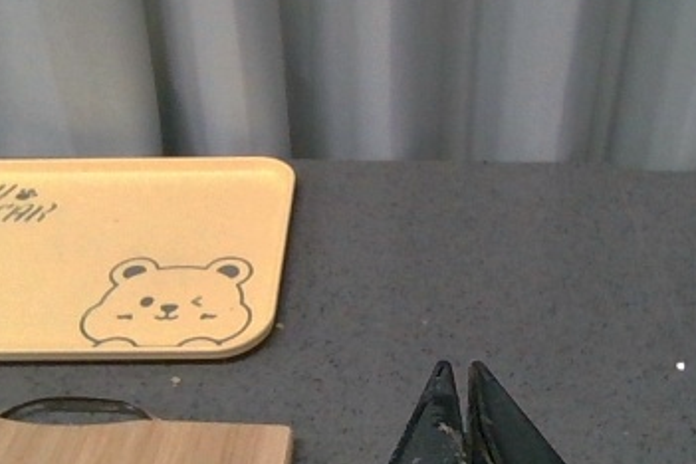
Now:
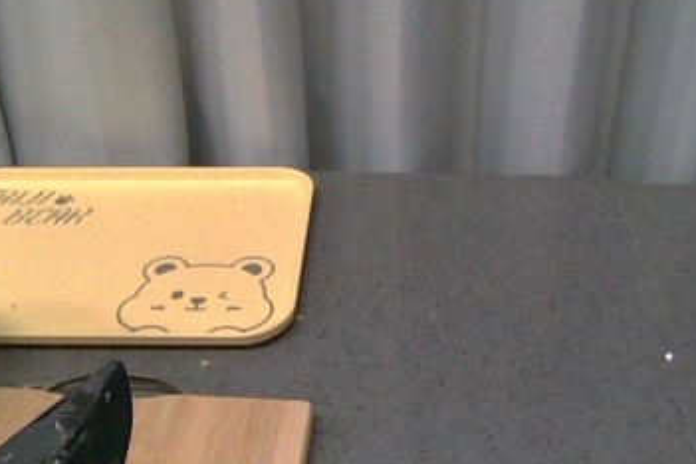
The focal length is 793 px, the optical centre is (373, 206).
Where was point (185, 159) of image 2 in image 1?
[157, 148]
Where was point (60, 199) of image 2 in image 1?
[21, 194]
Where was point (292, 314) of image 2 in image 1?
[272, 322]
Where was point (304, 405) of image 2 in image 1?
[284, 430]
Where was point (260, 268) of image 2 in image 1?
[237, 270]
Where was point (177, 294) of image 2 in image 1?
[146, 301]
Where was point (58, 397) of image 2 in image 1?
[12, 425]
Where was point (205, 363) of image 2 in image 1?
[176, 380]
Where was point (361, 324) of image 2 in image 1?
[347, 332]
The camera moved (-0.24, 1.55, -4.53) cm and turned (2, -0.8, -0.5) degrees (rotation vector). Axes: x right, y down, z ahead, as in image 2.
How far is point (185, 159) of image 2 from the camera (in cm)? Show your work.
Same point in image 1: (157, 148)
Lens distortion: small
With the camera's turn undone = (157, 148) rotated by (-2, 0.8, 0.5) degrees = (170, 174)
Shift in x = 170 - 185 = -15 px
Pixels from centre = 170 - 373 = -203 px
Depth = (focal length * move right - pixels from centre * move ahead) / shift = (793 * (-0.24) - (-203) * (-4.53)) / (-15) = (-190.32 - 919.59) / (-15) = -1109.91 / (-15) = 74.0 cm
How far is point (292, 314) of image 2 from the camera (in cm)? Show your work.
Same point in image 1: (272, 322)
Lens distortion: small
With the camera's turn undone = (272, 322) rotated by (-2, 0.8, 0.5) degrees = (282, 349)
Shift in y = 349 - 314 = 35 px
Pixels from centre = 349 - 206 = 143 px
Depth = (focal length * move down - pixels from centre * move ahead) / shift = (793 * 1.55 - 143 * (-4.53)) / 35 = (1229.15 - (-647.79)) / 35 = 1876.94 / 35 = 53.6 cm
